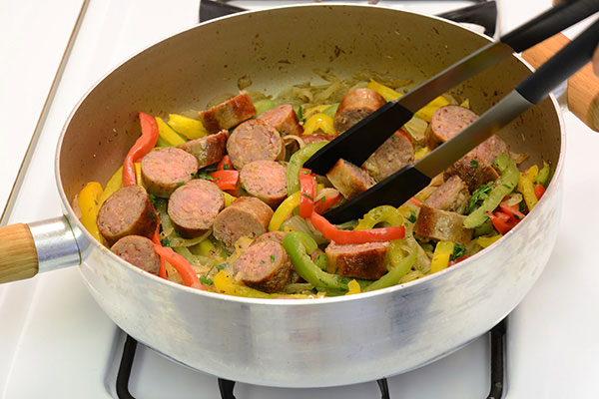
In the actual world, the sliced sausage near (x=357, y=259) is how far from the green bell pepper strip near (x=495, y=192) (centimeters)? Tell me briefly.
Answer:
Around 9.3 cm, point to point.
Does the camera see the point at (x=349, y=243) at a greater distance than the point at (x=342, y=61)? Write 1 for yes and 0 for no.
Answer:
0
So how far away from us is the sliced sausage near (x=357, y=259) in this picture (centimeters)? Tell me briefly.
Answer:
Somewhere near 55.5 cm.
